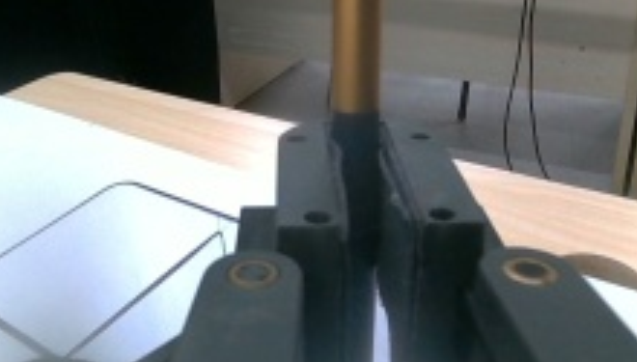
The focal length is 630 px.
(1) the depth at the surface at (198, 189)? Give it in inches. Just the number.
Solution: 15.0
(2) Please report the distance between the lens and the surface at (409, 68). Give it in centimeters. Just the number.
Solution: 156.7
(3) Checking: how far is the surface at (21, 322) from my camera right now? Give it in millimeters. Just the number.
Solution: 154
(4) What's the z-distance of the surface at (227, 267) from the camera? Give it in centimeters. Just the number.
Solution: 7.1
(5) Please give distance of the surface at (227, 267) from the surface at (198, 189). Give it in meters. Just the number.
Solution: 0.316
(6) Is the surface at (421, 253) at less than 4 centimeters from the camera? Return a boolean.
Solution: False
